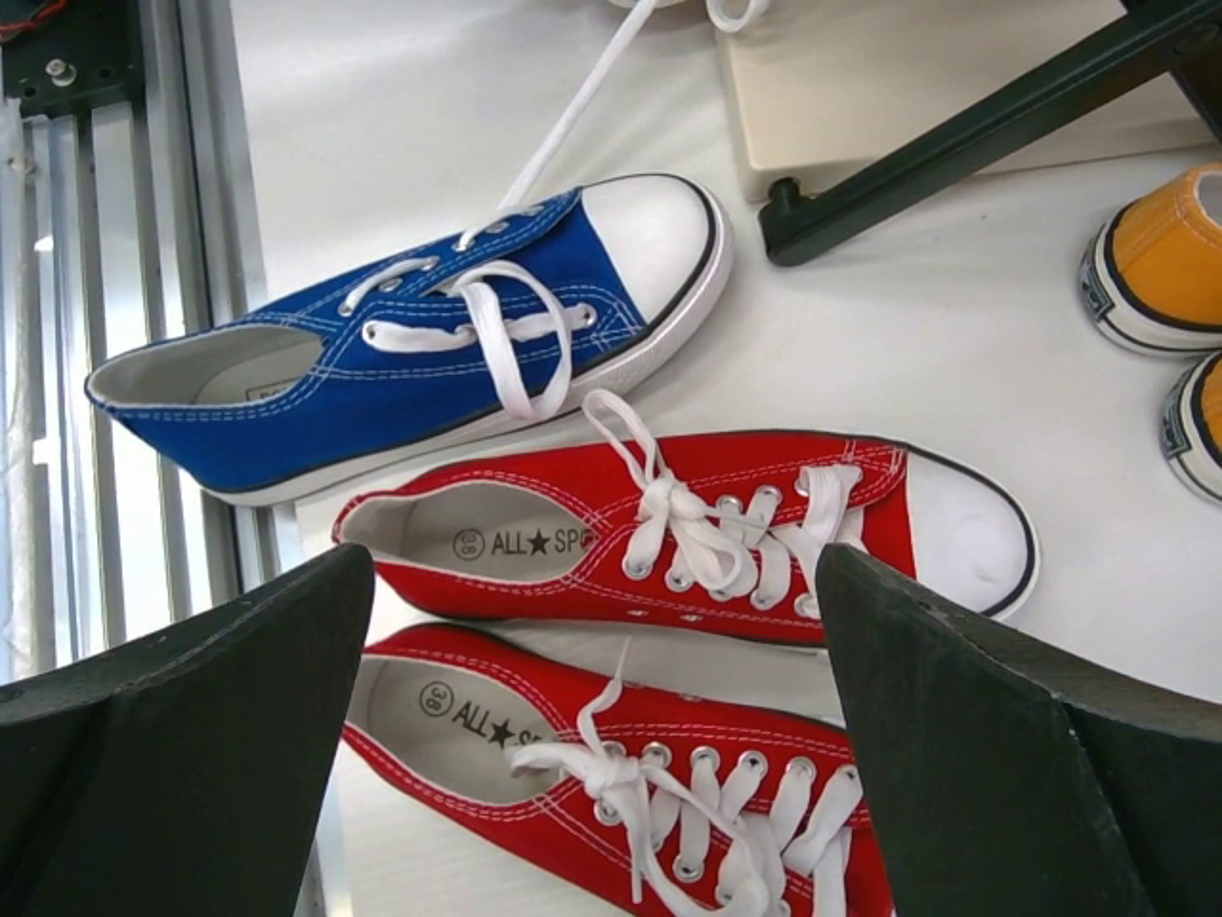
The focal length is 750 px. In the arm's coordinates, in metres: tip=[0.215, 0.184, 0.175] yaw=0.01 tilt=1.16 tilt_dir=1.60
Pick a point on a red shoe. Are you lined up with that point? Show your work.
Red shoe: pixel (558, 533)
Spot straight below the gripper: (609, 614)
Gap right in the image ≈ -0.023 m
Gap up in the image ≈ 0.035 m
Image right, in the arm's axes = (cos(yaw), sin(yaw)) = (cos(0.01), sin(0.01)) = (1.000, 0.010)
Image up, in the arm's axes = (-sin(yaw), cos(yaw)) = (-0.010, 1.000)
Move = gap right × image right + gap up × image up = -0.023 × (1.000, 0.010) + 0.035 × (-0.010, 1.000) = (-0.023, 0.035) m
Target = tip + move = (0.215, 0.184) + (-0.023, 0.035) = (0.192, 0.219) m
Distance to move = √((-0.023)² + 0.035²) = 0.042 m
Lined up (within 0.02 m)? 0.042 ≥ 0.02, so no
